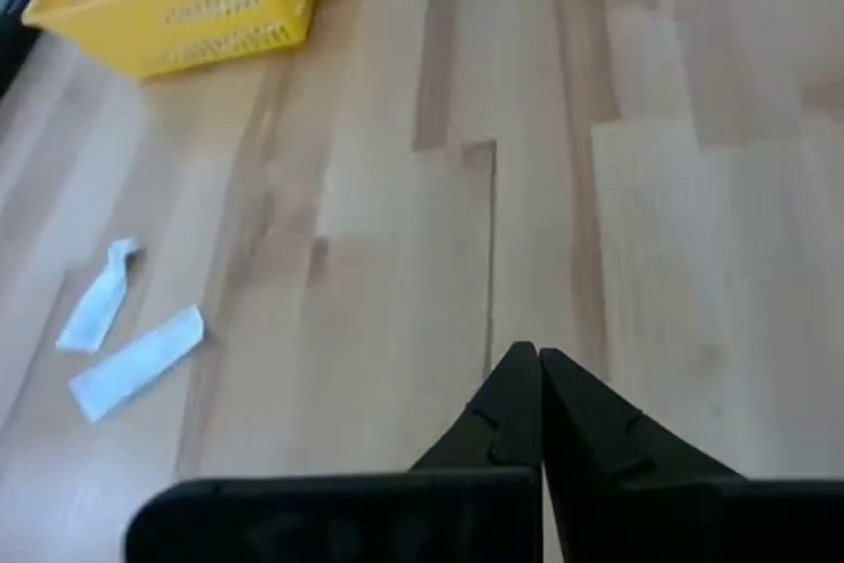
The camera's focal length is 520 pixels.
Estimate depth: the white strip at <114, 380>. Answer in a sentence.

The camera sees the white strip at <114, 380> at a depth of 23.2 centimeters.

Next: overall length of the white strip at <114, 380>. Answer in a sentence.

The longest side of the white strip at <114, 380> is approximately 6.5 centimeters.

